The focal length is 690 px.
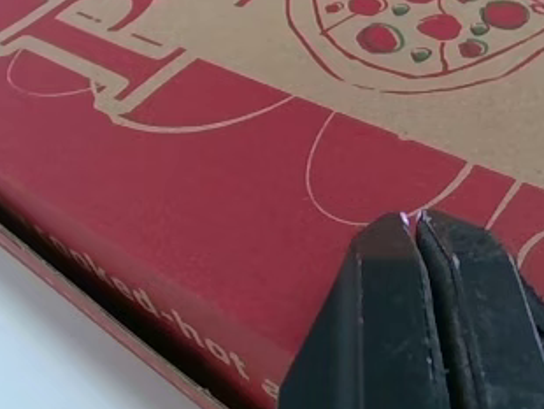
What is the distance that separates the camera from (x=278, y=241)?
0.380ft

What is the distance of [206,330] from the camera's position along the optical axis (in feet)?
0.383

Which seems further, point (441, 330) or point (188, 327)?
point (188, 327)

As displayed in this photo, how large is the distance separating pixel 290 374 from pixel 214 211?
0.057 m

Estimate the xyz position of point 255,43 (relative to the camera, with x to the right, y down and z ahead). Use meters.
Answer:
(-0.004, -0.036, 0.157)

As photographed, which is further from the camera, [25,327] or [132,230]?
[25,327]

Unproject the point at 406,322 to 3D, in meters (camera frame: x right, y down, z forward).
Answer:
(0.013, 0.011, 0.067)

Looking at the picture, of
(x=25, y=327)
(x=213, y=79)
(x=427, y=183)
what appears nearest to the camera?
(x=427, y=183)

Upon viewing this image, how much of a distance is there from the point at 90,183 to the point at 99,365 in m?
0.064

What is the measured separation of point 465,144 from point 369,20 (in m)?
0.047

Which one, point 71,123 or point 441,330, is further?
point 71,123

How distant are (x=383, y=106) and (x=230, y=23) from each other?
50mm

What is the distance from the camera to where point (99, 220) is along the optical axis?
0.426ft

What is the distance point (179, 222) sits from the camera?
124 millimetres

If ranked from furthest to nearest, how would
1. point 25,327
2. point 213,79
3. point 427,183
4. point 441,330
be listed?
1. point 25,327
2. point 213,79
3. point 427,183
4. point 441,330

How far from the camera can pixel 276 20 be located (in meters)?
0.162

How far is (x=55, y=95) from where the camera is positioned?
0.160 m

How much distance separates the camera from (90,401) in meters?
0.177

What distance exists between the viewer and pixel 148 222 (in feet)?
0.415

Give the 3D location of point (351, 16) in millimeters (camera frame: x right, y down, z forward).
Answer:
(18, -43, 157)

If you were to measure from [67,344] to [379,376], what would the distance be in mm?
139

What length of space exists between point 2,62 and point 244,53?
0.061 meters

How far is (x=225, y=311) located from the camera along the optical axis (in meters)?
0.109
